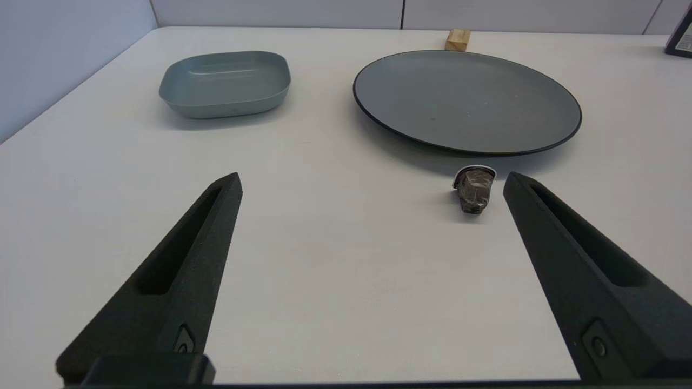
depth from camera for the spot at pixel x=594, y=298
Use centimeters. 7.5
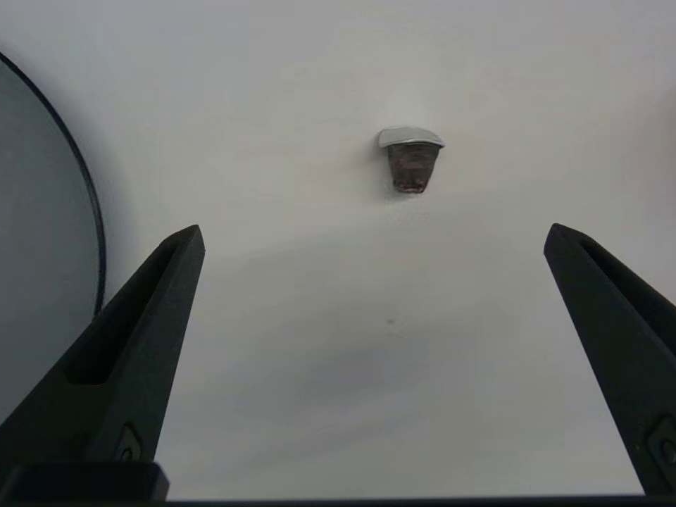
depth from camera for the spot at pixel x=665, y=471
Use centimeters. 7.4
